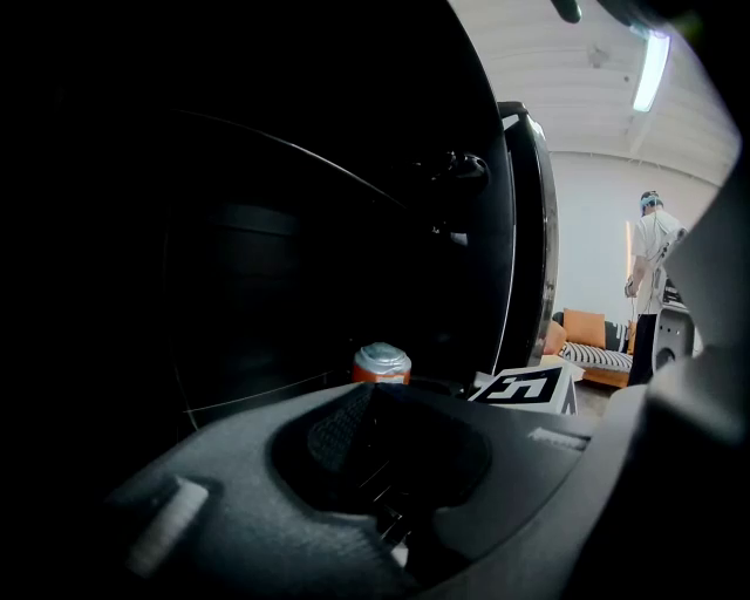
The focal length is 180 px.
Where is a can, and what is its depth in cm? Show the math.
Position in the image: (381, 363)
Opposite edges: (354, 361), (410, 364)
Size in the image = sqrt((410 - 354)^2 + (364 - 361)^2) = 56 px
Physical size: about 6.1 cm
Depth = focal length * physical size / size in the image = 180 * 6.1 / 56 = 19.6 cm
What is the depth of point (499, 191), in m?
0.162
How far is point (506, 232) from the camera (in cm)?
16.9
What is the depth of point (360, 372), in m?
0.183
